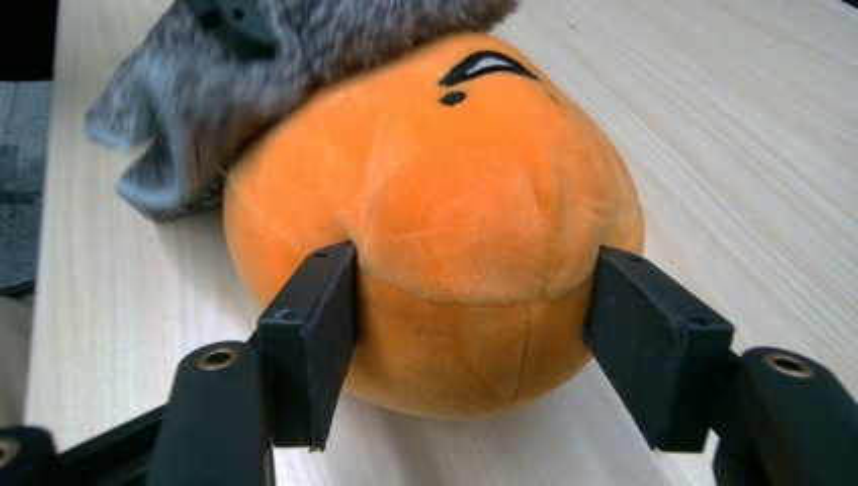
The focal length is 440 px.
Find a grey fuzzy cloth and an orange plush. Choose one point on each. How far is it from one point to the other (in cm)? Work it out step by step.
Grey fuzzy cloth: pixel (195, 100), depth: about 11.3 cm
Orange plush: pixel (440, 163), depth: about 8.8 cm
Difference across the image: about 6.6 cm
Depth difference = 11.3 - 8.8 = 2.5 cm
Straight-line distance = sqrt(difference across the image^2 + depth difference^2) = sqrt(6.6^2 + 2.5^2) = 7.1 cm
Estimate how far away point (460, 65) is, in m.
0.099
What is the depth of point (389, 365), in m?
0.093
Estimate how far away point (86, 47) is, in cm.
28.5
